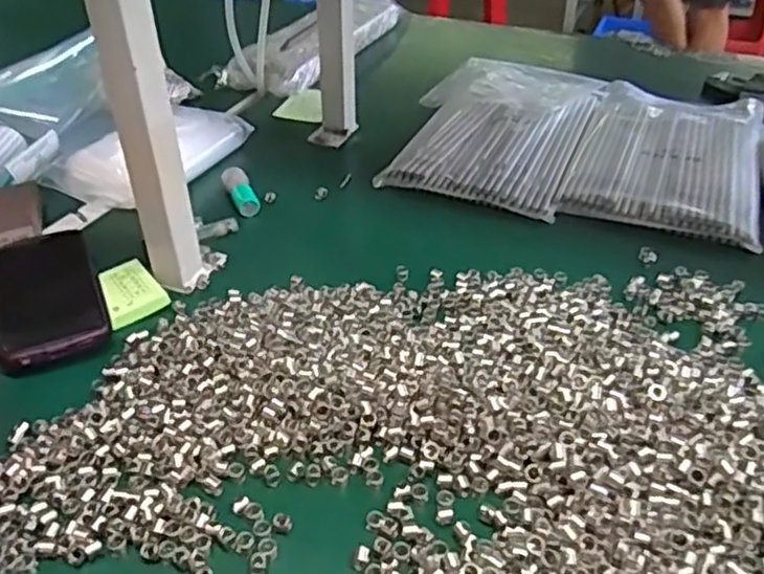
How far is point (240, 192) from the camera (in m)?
0.689
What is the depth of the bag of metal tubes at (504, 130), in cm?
82.1
